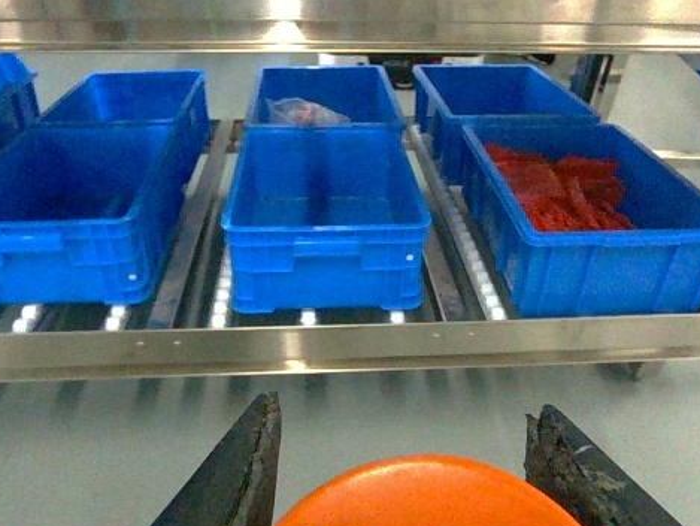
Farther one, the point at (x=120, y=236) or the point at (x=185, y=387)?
the point at (x=185, y=387)
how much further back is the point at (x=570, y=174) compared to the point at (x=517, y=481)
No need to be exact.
roughly 4 ft
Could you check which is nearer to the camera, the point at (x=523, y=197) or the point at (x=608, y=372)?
the point at (x=523, y=197)
